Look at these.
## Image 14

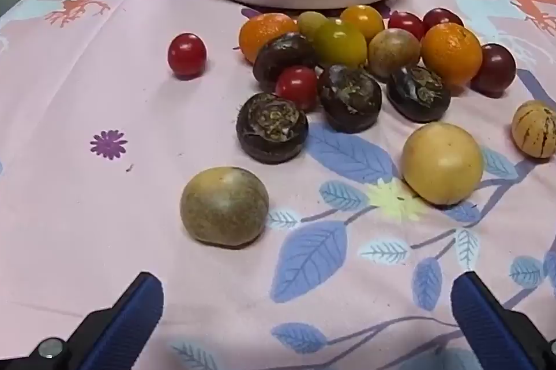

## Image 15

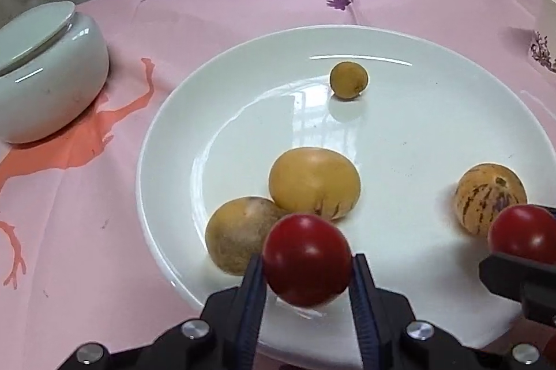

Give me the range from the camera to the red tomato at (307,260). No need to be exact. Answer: 105 mm from the camera.
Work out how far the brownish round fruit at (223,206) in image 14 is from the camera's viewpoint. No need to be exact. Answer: Around 151 mm.
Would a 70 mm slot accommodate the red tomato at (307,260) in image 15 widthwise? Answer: yes
